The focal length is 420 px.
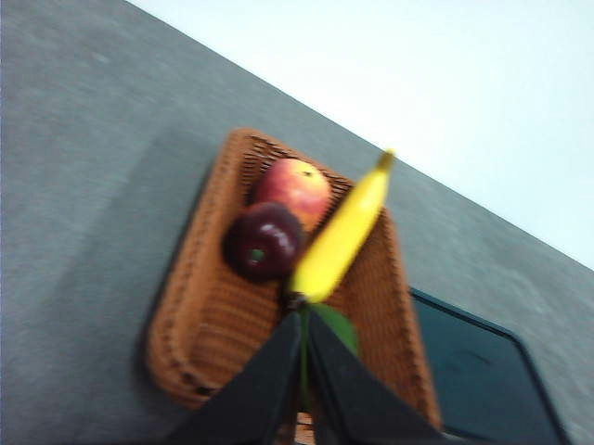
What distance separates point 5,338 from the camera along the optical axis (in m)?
0.231

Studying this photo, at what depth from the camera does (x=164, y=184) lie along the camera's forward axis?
15.25 inches

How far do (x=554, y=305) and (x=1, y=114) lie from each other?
2.551 ft

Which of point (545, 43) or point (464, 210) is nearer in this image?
point (545, 43)

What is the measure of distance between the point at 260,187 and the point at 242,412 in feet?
1.038

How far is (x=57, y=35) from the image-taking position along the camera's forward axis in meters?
0.465

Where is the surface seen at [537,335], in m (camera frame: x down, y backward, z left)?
(0.155, -0.586, -0.323)

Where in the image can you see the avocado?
(335, 327)

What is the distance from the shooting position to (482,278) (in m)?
0.616

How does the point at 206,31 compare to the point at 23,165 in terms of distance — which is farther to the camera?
the point at 206,31

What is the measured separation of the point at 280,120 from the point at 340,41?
6.09 inches

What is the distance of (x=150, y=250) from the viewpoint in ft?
1.066

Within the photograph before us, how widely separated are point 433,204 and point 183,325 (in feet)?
1.882

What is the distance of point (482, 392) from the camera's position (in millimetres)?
430

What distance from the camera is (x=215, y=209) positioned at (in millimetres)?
304

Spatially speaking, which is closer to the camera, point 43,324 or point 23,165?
point 43,324

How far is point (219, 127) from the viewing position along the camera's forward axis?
1.692ft

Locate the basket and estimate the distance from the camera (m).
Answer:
(195, 324), 0.281 m

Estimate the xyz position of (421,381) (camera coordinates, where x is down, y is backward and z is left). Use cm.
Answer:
(11.2, -29.9, -8.3)
